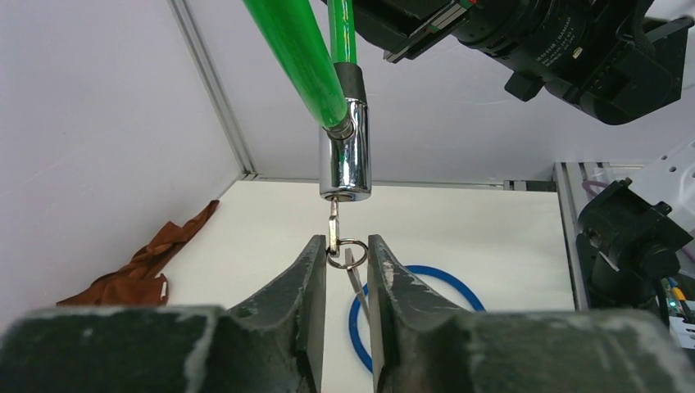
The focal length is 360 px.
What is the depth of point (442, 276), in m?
0.52
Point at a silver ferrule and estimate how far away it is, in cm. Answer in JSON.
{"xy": [343, 155], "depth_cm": 14.0}
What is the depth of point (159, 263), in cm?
65.9
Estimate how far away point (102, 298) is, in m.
0.57
